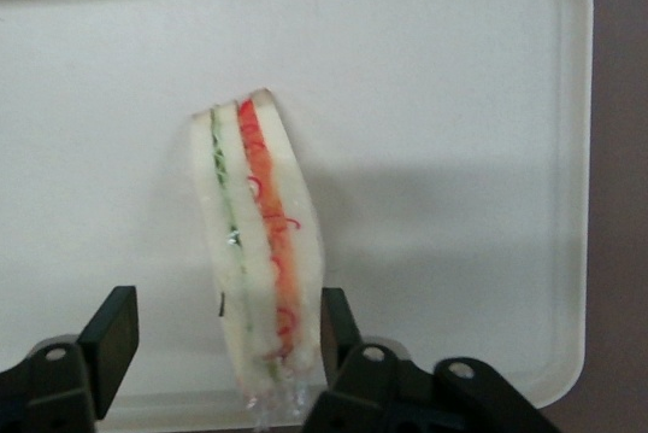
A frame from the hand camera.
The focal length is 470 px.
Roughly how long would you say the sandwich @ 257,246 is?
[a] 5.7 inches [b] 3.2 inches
a
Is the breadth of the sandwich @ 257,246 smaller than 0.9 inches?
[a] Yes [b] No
b
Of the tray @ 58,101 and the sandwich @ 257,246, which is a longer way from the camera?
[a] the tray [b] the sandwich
a
